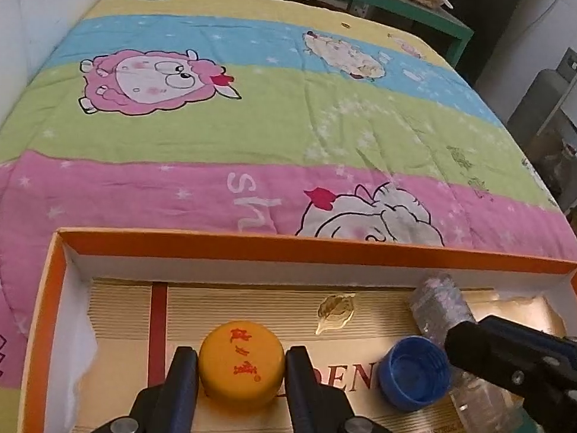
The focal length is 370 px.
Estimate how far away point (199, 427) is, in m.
0.116
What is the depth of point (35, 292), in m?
0.136
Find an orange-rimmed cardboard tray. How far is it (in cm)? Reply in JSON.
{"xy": [153, 292], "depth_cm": 14.3}
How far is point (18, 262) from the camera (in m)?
0.142
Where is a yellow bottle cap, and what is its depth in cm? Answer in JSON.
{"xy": [239, 358], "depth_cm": 11.8}
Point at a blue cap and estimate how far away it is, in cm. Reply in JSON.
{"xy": [413, 372], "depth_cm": 13.7}
